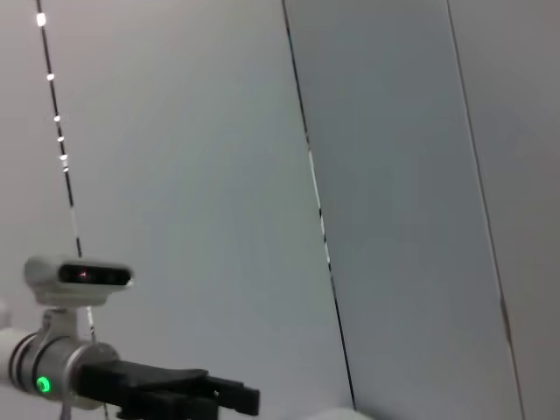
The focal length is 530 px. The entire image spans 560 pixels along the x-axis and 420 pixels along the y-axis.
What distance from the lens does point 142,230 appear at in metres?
0.83

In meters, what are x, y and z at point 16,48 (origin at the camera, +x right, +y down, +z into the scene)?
(-0.399, -0.242, 0.791)

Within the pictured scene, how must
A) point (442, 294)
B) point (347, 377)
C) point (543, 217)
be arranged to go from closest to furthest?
point (543, 217), point (442, 294), point (347, 377)

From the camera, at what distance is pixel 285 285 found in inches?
35.74

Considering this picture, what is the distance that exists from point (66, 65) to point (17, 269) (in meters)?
0.32

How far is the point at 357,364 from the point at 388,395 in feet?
0.30

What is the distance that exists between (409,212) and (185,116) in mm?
402

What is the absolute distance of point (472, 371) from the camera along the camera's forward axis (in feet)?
2.07

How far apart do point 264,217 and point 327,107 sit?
212mm

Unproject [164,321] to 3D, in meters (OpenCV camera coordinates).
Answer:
(-0.190, 0.173, 0.834)

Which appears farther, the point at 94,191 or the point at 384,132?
the point at 94,191

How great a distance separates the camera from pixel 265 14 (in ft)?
3.08

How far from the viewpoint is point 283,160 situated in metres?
0.93

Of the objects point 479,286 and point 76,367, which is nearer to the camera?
point 76,367

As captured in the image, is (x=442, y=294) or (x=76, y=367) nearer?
(x=76, y=367)

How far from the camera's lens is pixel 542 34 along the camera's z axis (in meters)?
0.48

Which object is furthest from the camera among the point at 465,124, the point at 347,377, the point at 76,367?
the point at 347,377

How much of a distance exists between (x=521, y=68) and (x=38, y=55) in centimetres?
67.1

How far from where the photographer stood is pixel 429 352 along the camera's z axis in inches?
27.77

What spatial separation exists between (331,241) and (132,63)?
439 millimetres

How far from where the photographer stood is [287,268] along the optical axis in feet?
2.99

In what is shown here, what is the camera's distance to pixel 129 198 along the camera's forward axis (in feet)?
2.72

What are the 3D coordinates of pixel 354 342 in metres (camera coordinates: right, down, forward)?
(0.116, 0.221, 0.897)
